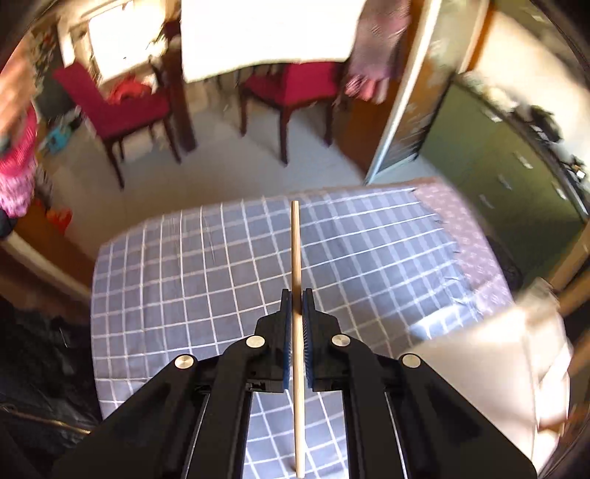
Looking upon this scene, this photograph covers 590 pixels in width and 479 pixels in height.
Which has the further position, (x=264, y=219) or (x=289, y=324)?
(x=264, y=219)

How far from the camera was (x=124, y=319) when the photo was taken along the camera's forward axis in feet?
0.595

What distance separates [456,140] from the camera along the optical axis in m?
1.114

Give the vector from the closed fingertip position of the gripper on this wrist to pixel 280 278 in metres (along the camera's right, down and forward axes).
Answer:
(-0.014, -0.002, 0.094)

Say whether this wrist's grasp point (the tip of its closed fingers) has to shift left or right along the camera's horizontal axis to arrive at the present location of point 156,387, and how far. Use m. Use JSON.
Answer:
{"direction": "left", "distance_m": 0.043}

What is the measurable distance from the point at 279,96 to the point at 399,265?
1.094 m

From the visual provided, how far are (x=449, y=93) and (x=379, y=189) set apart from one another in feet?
4.578

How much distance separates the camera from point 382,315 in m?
0.209

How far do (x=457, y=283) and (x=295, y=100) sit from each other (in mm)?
1157

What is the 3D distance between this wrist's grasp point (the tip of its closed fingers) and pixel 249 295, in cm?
9.4

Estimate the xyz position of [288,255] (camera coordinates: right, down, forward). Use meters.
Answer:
(-0.005, 0.013, 0.237)

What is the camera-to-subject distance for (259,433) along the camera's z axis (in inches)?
5.67

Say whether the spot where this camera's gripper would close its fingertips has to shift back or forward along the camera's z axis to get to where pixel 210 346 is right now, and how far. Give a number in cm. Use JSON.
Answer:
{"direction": "forward", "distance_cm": 5.3}

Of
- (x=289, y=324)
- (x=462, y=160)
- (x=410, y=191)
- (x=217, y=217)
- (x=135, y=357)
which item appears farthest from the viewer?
(x=462, y=160)

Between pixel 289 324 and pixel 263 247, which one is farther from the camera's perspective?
pixel 263 247

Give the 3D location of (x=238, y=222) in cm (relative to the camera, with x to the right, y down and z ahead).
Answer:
(-6.3, -2.3, 25.4)

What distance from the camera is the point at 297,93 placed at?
3.241 feet

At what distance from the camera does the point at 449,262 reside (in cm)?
24.7

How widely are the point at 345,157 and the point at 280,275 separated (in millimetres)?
1426

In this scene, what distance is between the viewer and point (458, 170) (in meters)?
1.224

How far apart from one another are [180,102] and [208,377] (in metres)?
1.435

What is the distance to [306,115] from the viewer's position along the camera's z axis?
68.64 inches

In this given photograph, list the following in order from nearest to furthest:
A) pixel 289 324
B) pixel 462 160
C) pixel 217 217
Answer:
1. pixel 289 324
2. pixel 217 217
3. pixel 462 160

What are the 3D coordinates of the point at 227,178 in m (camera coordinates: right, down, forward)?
(-0.391, -0.385, 1.277)

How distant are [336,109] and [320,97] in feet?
0.844

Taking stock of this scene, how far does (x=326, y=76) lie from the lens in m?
0.972
